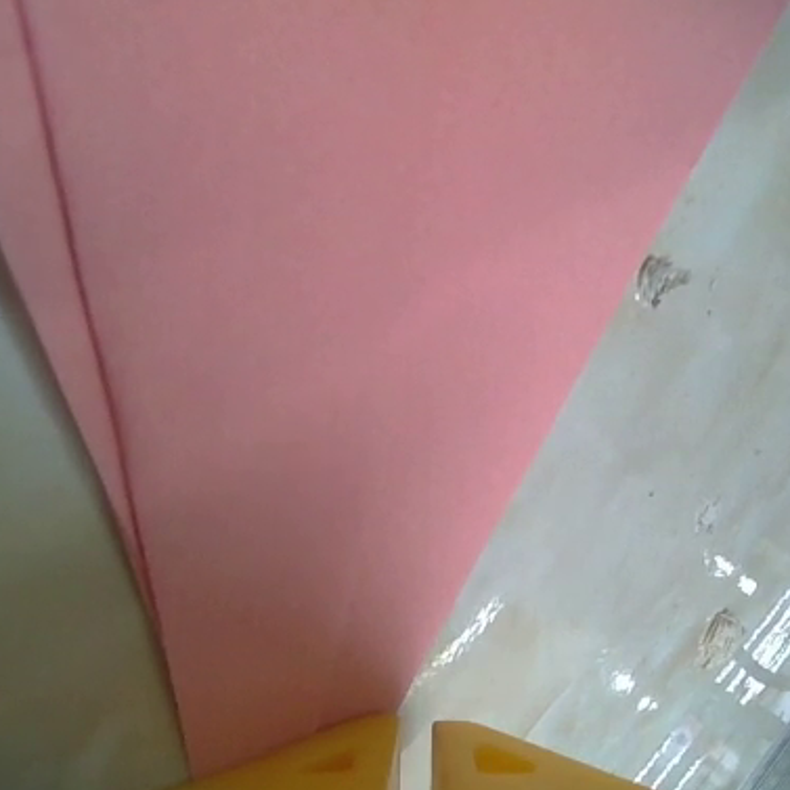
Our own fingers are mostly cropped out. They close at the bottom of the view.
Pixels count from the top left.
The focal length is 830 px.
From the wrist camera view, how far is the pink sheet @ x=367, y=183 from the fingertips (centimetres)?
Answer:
6.4 centimetres
